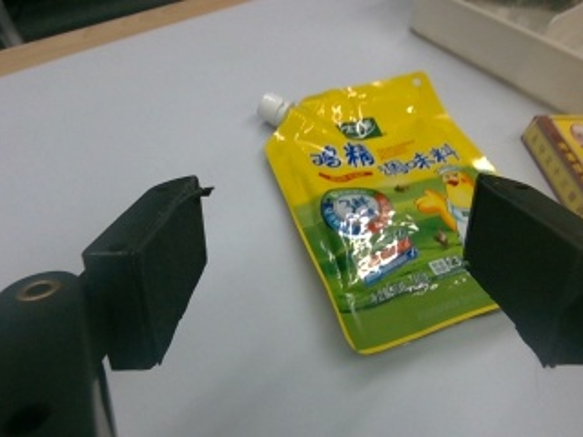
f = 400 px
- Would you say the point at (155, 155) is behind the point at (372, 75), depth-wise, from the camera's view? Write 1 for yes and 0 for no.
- 0
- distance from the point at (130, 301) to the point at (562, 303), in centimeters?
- 8.2 cm.
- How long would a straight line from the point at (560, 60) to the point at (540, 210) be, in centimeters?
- 29.6 cm.
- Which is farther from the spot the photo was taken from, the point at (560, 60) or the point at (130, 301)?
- The point at (560, 60).
